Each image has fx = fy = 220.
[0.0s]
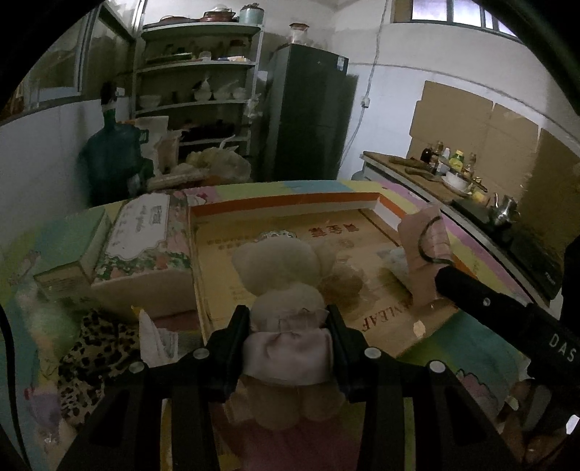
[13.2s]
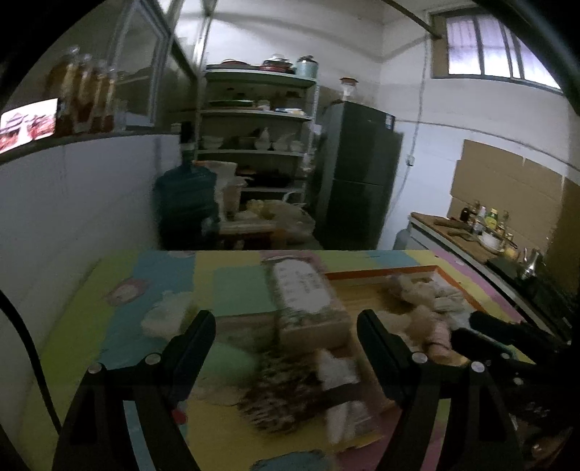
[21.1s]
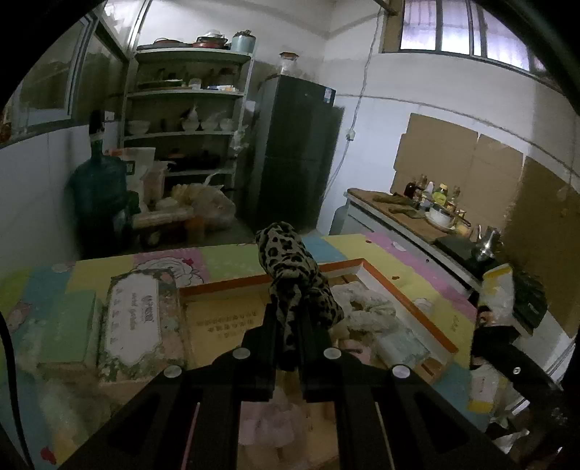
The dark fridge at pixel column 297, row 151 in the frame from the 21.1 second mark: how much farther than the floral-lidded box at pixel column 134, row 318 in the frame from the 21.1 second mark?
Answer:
approximately 160.7 centimeters
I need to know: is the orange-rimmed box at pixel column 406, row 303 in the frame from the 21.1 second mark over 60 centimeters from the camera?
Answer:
no
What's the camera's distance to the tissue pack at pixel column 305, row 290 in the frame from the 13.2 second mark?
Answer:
approximately 26.7 centimeters
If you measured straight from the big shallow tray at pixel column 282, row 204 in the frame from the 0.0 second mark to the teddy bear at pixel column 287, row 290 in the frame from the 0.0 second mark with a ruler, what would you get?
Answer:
approximately 19.5 centimeters
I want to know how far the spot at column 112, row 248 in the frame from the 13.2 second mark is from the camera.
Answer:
approximately 44.7 centimeters
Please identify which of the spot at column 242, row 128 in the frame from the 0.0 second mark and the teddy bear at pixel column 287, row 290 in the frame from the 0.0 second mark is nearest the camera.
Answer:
the teddy bear at pixel column 287, row 290 in the frame from the 0.0 second mark
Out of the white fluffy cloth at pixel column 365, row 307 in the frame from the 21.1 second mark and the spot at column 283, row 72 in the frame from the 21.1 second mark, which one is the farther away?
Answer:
the spot at column 283, row 72 in the frame from the 21.1 second mark
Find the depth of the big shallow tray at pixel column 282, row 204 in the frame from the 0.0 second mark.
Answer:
approximately 28.7 centimeters
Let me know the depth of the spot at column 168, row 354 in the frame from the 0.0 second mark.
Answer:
approximately 11.1 centimeters
